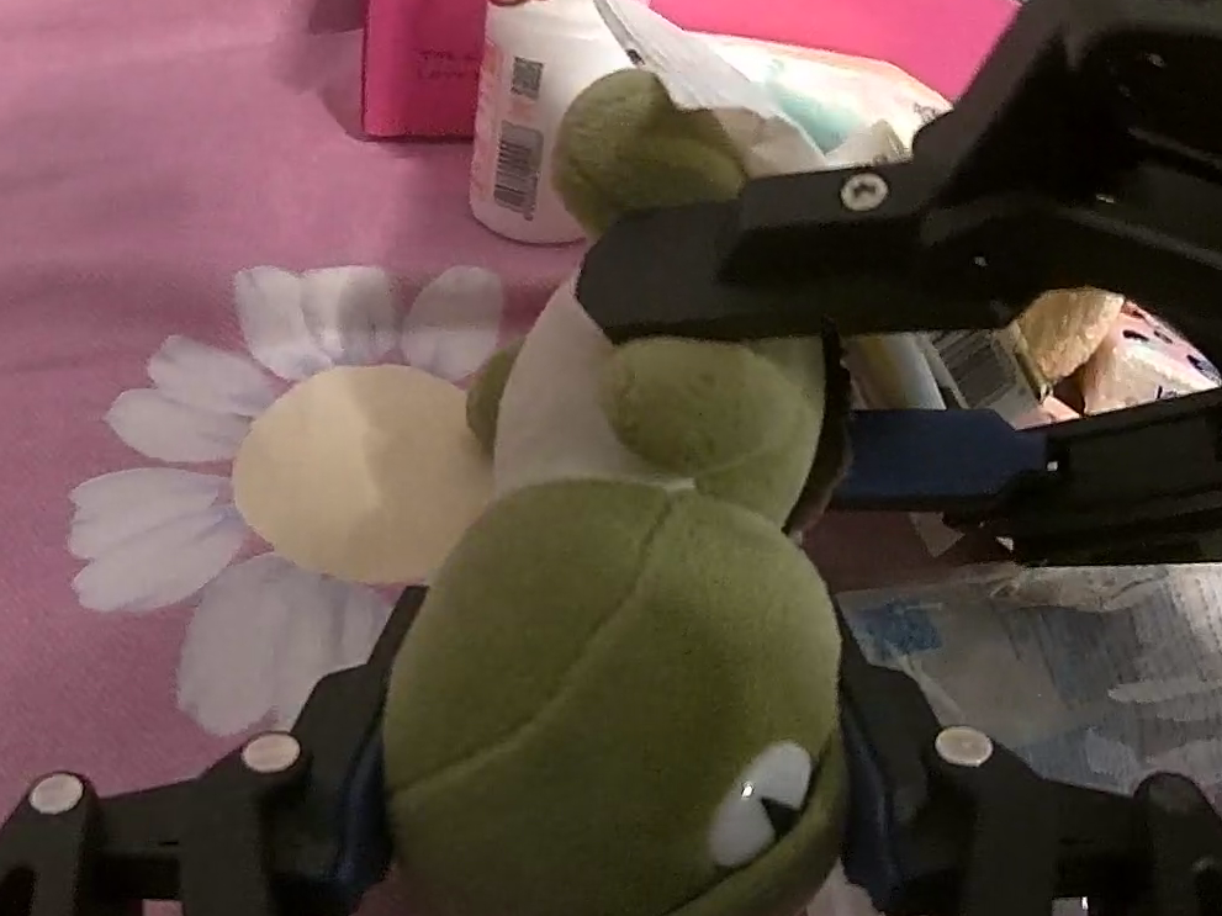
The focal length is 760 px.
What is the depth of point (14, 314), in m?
0.165
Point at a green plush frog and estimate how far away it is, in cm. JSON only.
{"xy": [612, 731], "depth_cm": 7.2}
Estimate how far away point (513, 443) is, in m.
0.100
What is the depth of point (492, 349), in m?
0.185
